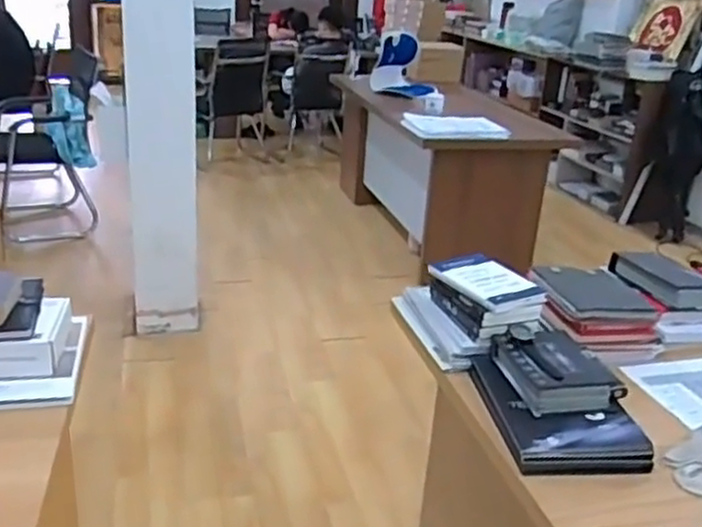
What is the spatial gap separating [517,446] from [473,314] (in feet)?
1.05

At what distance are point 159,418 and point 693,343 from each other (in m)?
1.59

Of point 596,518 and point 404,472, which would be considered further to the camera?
point 404,472

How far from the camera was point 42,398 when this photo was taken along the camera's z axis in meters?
1.19

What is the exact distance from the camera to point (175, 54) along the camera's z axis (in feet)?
8.09

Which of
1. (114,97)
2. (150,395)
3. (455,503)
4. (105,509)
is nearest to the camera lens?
(455,503)

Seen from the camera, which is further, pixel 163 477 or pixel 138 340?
pixel 138 340

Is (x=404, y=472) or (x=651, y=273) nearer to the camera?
(x=651, y=273)

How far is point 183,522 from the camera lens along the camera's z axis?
191.8 cm

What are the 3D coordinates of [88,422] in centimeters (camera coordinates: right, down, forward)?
(-83.8, 50.8, 233.3)

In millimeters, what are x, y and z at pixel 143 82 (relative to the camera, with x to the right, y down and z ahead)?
(-710, -620, 2499)

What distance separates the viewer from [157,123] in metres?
2.56

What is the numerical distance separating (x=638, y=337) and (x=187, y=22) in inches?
69.93

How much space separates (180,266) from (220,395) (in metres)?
0.55

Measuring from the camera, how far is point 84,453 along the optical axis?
2.20m

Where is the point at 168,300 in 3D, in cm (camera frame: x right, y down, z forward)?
(-68.7, 13.9, 275.3)

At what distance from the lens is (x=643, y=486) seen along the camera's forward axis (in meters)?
1.17

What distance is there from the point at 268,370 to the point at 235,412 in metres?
0.29

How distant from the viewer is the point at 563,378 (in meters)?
1.17

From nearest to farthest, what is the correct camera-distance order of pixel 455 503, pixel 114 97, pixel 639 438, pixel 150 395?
1. pixel 639 438
2. pixel 455 503
3. pixel 150 395
4. pixel 114 97

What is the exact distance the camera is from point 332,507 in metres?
1.99

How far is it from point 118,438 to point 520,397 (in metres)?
1.49

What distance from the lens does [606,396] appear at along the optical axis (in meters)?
1.19
